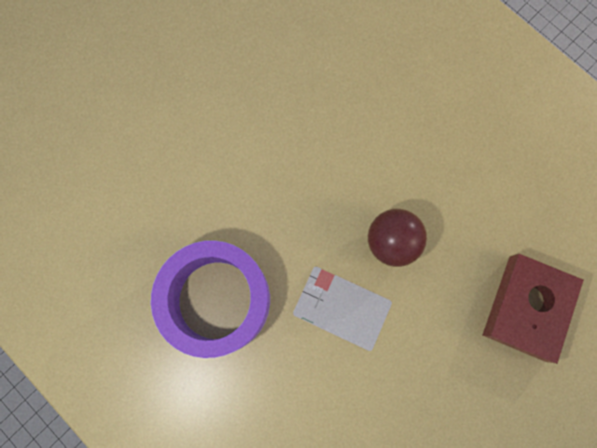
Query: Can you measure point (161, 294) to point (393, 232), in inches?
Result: 9 inches.
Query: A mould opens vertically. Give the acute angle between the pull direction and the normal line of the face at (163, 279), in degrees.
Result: 0 degrees.
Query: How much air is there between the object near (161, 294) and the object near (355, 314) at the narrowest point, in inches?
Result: 1 inch.
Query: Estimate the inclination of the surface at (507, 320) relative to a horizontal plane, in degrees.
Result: 0 degrees.
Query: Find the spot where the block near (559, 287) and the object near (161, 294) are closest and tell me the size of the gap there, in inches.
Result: 8 inches.
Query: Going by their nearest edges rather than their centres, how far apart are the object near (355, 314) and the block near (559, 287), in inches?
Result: 4 inches.
